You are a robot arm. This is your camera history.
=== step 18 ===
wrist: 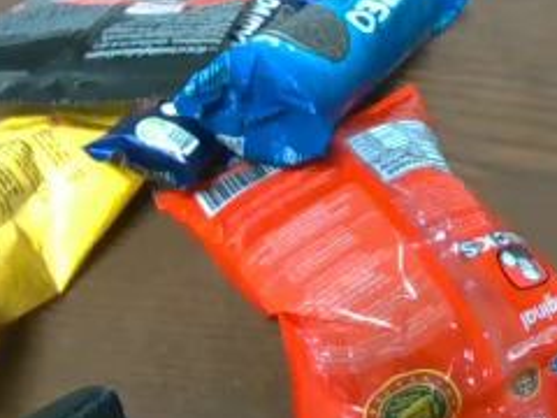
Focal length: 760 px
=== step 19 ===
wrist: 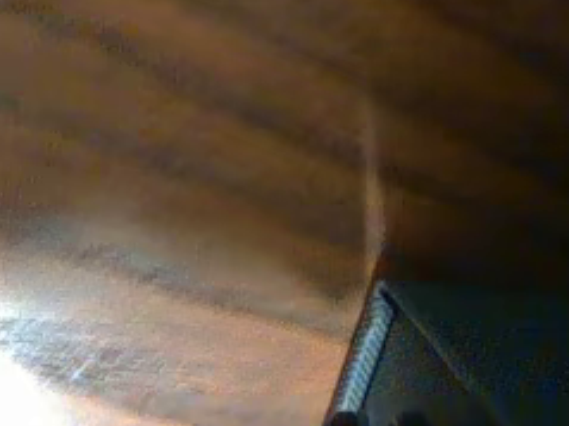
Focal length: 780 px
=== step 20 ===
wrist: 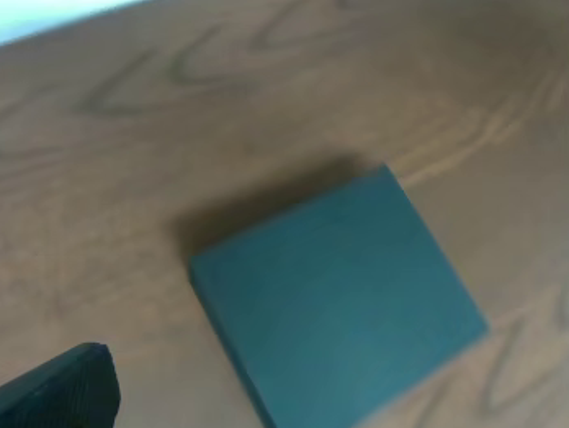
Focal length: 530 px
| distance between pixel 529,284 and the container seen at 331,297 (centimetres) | 26.7 |
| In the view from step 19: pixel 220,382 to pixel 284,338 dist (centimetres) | 1.1 |
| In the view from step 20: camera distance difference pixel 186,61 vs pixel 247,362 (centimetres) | 18.6 |
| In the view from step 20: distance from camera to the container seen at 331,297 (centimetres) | 45.2 |
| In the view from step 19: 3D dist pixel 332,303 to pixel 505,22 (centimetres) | 4.6 |
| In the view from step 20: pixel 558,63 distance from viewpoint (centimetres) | 70.3 |
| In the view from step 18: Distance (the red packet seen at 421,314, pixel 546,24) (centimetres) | 23.3 |
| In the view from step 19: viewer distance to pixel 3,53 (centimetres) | 8.5 |
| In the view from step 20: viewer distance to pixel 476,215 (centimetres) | 59.6 |
